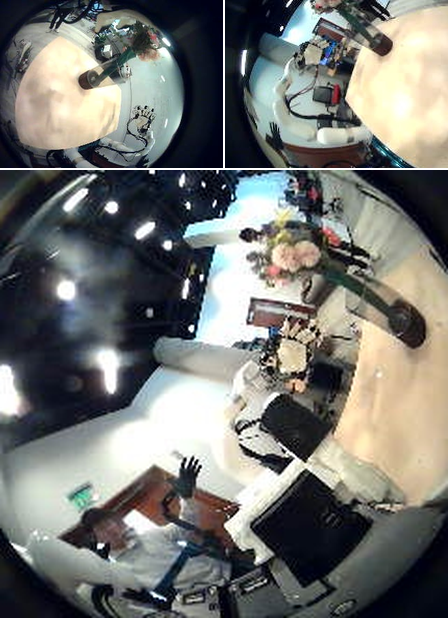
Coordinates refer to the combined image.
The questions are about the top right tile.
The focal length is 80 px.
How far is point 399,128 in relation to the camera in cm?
21.9

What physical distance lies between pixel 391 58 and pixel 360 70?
0.304m

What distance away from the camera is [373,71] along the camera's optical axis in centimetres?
44.5

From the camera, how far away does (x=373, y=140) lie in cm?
41.2

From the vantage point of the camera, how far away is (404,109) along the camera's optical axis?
21.0 centimetres

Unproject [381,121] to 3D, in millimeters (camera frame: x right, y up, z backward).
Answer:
(194, -191, -319)

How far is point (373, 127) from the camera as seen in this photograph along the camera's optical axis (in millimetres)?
370

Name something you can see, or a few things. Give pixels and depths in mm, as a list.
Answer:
- broad pale table (432, 100): 108 mm
- vase (372, 36): 293 mm

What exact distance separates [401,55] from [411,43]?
0.077 m

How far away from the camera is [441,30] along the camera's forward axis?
0.056 meters

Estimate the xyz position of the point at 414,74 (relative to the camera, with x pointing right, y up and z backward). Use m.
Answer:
(0.274, 0.030, -0.185)

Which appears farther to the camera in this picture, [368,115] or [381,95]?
[368,115]

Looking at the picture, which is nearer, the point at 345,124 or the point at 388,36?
the point at 388,36

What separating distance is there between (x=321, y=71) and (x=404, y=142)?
2.660 meters

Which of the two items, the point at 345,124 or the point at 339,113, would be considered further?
the point at 339,113

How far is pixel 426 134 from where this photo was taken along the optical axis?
0.110 m

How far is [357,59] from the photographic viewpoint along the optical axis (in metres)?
0.714

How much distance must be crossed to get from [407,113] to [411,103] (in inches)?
1.62
